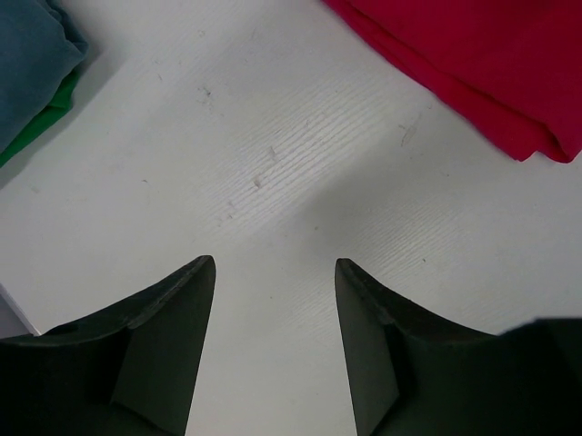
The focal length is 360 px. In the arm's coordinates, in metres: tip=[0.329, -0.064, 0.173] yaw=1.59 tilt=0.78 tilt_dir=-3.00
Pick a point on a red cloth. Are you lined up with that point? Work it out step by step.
Red cloth: at (500, 59)
Spot straight below the gripper: (304, 224)
Error right in the image ≈ 0.135 m
Error up in the image ≈ 0.118 m
Image right, in the arm's axes = (cos(yaw), sin(yaw)) = (cos(1.59), sin(1.59)) = (-0.019, 1.000)
Image up, in the arm's axes = (-sin(yaw), cos(yaw)) = (-1.000, -0.019)
Move = error right × image right + error up × image up = 0.135 × (-0.019, 1.000) + 0.118 × (-1.000, -0.019) = (-0.121, 0.133) m
Goal = tip + move = (0.329, -0.064) + (-0.121, 0.133) = (0.208, 0.069) m
Distance to move = √((-0.121)² + 0.133²) = 0.180 m
Lined up (within 0.02 m)? 0.180 ≥ 0.02, so no
